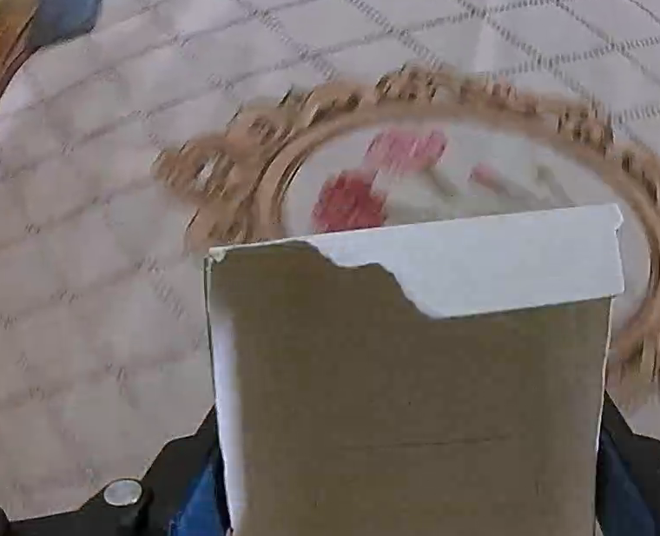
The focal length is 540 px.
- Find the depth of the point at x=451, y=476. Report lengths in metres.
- 0.095m
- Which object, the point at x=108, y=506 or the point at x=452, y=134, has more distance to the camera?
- The point at x=452, y=134
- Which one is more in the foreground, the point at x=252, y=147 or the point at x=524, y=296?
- The point at x=524, y=296
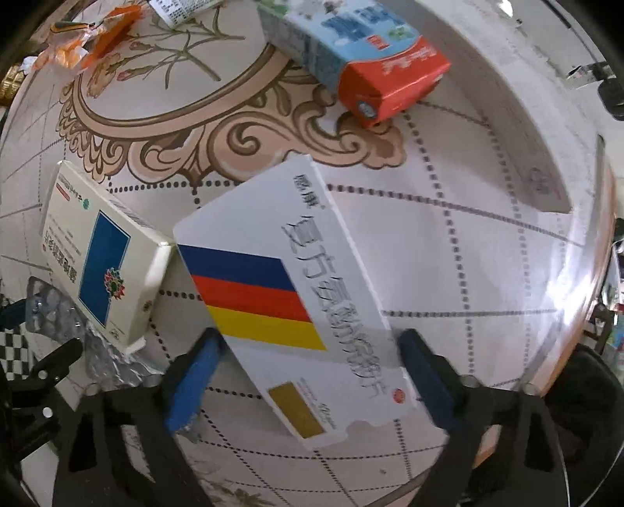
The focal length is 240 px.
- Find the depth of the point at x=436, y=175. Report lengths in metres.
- 0.218m
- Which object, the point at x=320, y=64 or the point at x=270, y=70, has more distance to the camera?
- The point at x=270, y=70
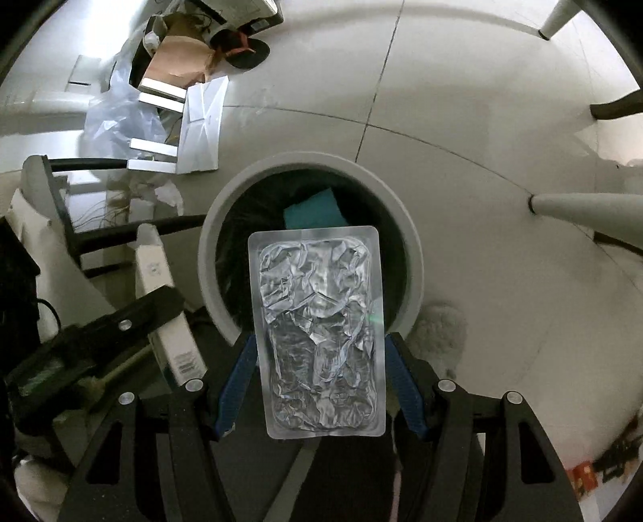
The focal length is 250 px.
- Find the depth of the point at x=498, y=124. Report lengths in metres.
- 0.319m
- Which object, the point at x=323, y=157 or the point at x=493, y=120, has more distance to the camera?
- The point at x=493, y=120
